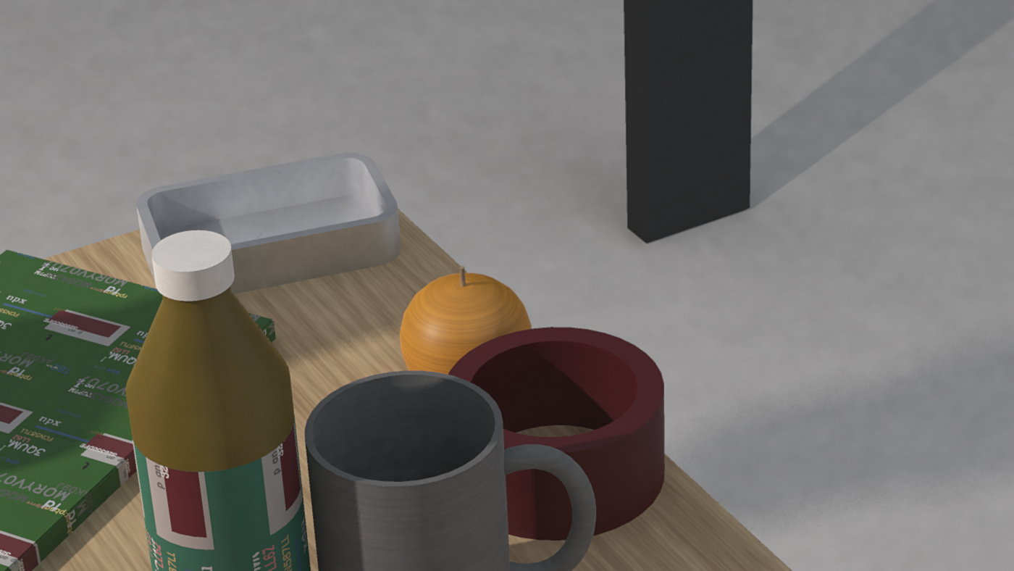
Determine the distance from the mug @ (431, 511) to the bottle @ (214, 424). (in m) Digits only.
0.09
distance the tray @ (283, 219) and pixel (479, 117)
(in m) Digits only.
1.79
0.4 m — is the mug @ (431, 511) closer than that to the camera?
Nope
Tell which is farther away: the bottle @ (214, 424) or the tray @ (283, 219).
tray
